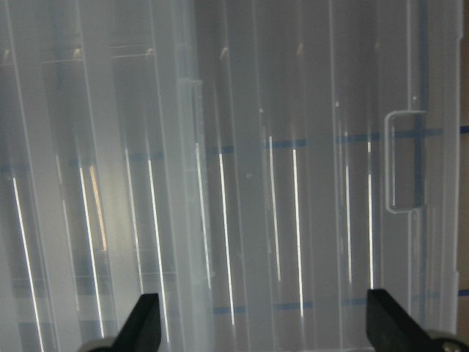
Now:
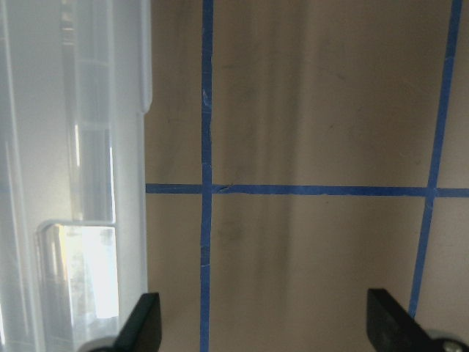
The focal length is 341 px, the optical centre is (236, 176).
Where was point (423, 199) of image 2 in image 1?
[412, 140]
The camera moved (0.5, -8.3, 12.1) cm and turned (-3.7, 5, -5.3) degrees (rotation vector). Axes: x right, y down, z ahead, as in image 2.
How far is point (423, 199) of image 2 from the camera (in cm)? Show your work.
In image 1: (412, 140)
Lens distortion: small
Corrected for the turn = (412, 140) rotated by (3.7, -5, 5.3) degrees = (380, 134)
Disparity in y = 134 - 199 = -65 px
Pixels from centre = 134 - 176 = -42 px
Depth = (focal length · move down - pixels from centre · move ahead) / disparity = (341 · (-8.3) - (-42) · 12.1) / (-65) = (-2830.3 - (-508.2)) / (-65) = -2322.1 / (-65) = 35.7 cm
